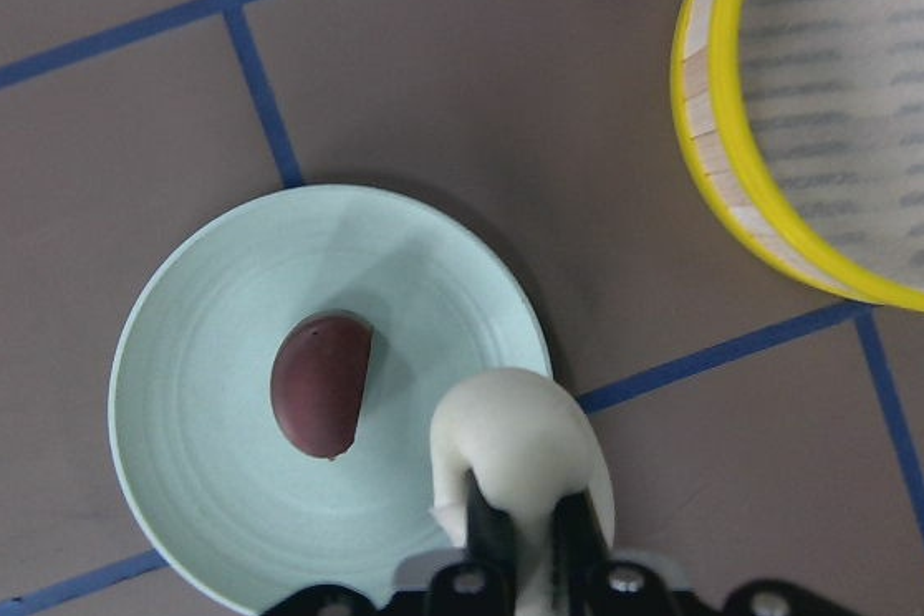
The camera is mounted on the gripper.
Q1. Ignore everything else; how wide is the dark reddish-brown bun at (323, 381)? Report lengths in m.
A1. 0.041

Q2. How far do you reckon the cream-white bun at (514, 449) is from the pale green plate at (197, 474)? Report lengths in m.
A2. 0.257

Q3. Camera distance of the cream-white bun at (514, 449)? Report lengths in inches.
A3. 6.0

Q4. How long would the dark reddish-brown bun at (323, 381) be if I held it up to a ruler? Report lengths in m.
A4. 0.061

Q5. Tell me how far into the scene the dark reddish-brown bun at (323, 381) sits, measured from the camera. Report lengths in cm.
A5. 32.6

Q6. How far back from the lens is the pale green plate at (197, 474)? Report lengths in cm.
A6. 35.9

